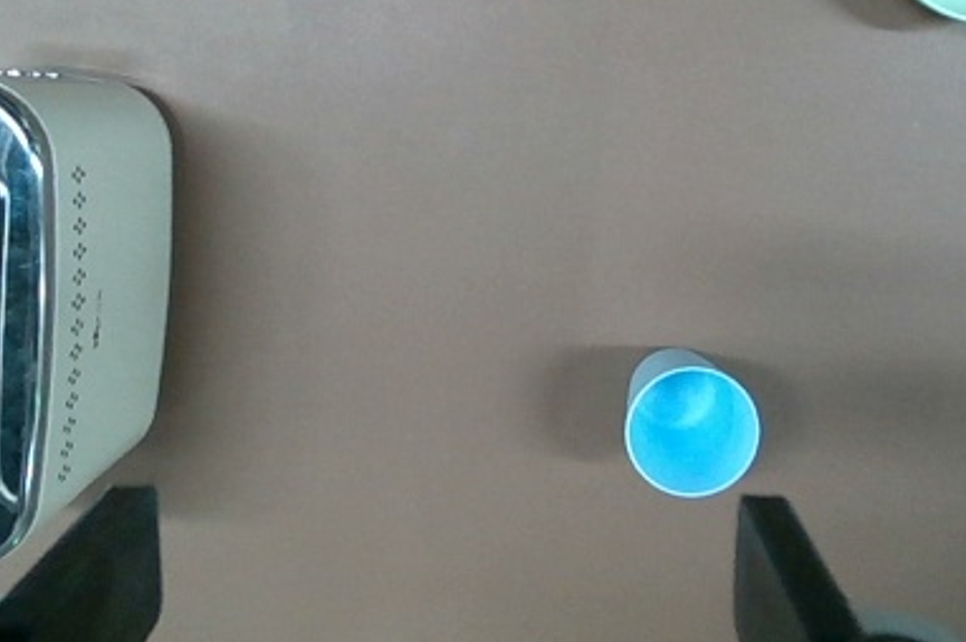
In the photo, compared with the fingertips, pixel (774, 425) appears higher.
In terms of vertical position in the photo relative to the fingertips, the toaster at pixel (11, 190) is further up.
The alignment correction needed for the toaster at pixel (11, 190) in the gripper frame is 0.23m to the left and 0.03m up.
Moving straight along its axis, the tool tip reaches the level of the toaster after 0.30m.
